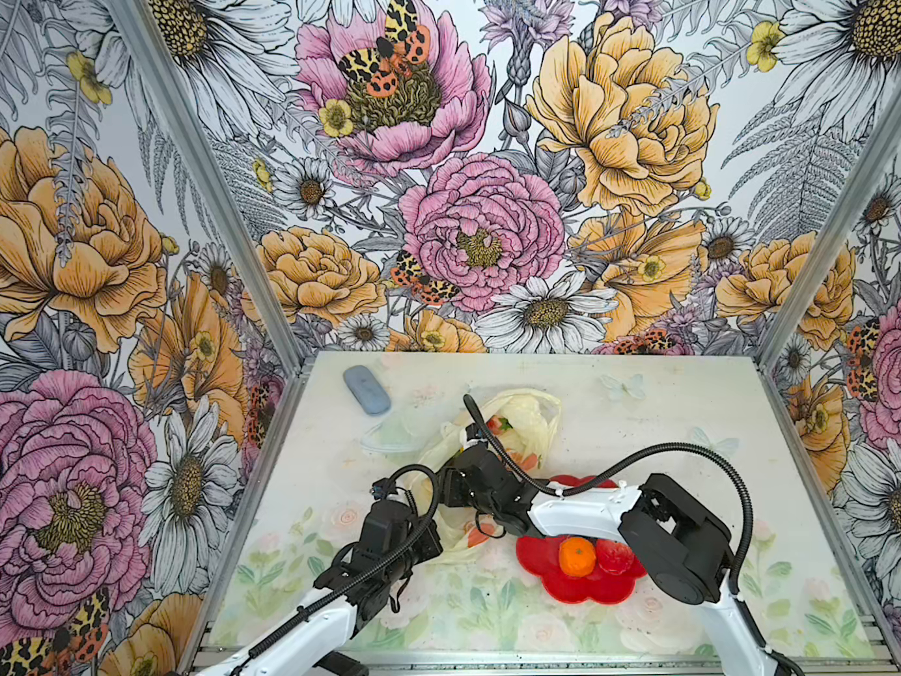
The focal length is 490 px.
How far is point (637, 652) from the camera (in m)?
0.814
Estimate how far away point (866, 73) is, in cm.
80.6
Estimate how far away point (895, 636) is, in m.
0.865
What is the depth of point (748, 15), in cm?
75.2
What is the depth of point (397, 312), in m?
1.180
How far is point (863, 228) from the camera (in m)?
0.943
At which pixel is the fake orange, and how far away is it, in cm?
(577, 557), 86.6 cm
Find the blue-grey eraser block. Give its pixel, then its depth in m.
(360, 380), 1.156 m
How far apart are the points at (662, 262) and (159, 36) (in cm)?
95.4
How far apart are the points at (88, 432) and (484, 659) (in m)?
0.669
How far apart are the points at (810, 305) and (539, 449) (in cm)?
69.6
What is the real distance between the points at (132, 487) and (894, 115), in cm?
135.4
